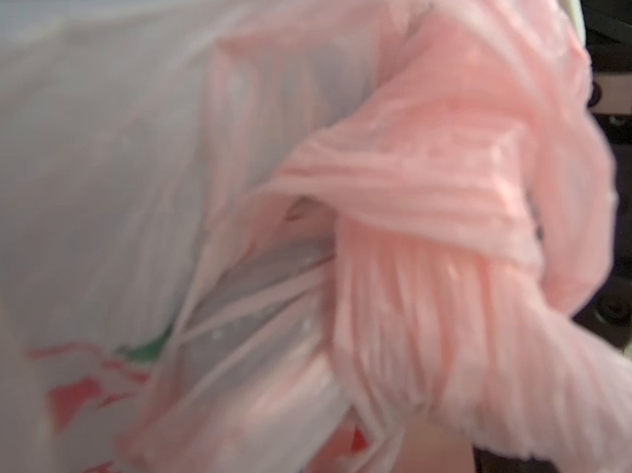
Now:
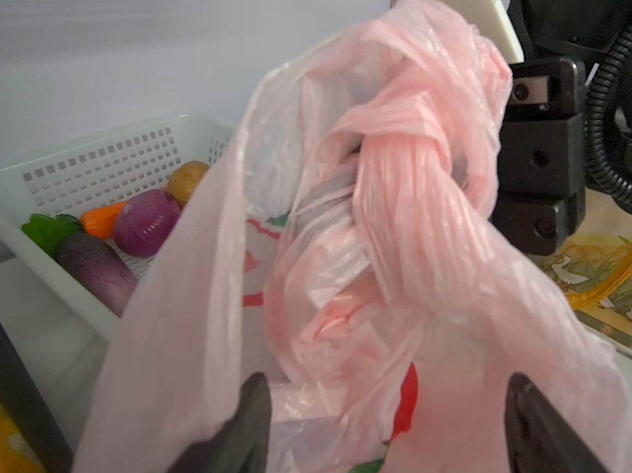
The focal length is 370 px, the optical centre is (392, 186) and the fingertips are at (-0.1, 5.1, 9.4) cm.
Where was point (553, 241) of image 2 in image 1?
[625, 330]
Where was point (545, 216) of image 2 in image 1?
[613, 292]
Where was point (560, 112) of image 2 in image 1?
out of view
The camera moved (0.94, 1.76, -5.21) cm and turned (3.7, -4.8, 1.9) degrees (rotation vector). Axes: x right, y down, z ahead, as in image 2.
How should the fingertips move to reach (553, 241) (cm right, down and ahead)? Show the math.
Match in image 1: (625, 330)
Lens distortion: small
With the camera's turn undone = (625, 330) rotated by (-3.7, 4.8, -1.9) degrees = (684, 359)
Shift in x = 684 - 553 = 131 px
Pixels from centre = 684 - 392 = 292 px
Depth = (focal length * move right - pixels from centre * move ahead) / shift = (370 * 0.94 - 292 * (-5.21)) / 131 = (347.8 - (-1521.32)) / 131 = 1869.12 / 131 = 14.3 cm
Right of the camera = (x - centre x) * depth / focal length = (553 - 392) * 14.3 / 370 = 6.2 cm
Down from the camera = (y - centre y) * depth / focal length = (241 - 186) * 14.3 / 370 = 2.1 cm
Offset = (right, down, depth) - fingertips = (6.2, 2.1, 14.3) - (-0.1, 5.1, 9.4) = (6.3, -3.0, 4.9) cm
Would closing now pinch that exact spot? no
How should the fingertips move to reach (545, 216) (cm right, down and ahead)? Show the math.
Match in image 1: (613, 292)
Lens distortion: small
With the camera's turn undone = (613, 292) rotated by (-3.7, 4.8, -1.9) degrees = (667, 317)
Shift in x = 667 - 545 = 122 px
Pixels from centre = 667 - 392 = 275 px
Depth = (focal length * move right - pixels from centre * move ahead) / shift = (370 * 0.94 - 275 * (-5.21)) / 122 = (347.8 - (-1432.75)) / 122 = 1780.55 / 122 = 14.6 cm
Right of the camera = (x - centre x) * depth / focal length = (545 - 392) * 14.6 / 370 = 6.0 cm
Down from the camera = (y - centre y) * depth / focal length = (216 - 186) * 14.6 / 370 = 1.2 cm
Offset = (right, down, depth) - fingertips = (6.0, 1.2, 14.6) - (-0.1, 5.1, 9.4) = (6.1, -3.9, 5.2) cm
Would closing now pinch that exact spot? no
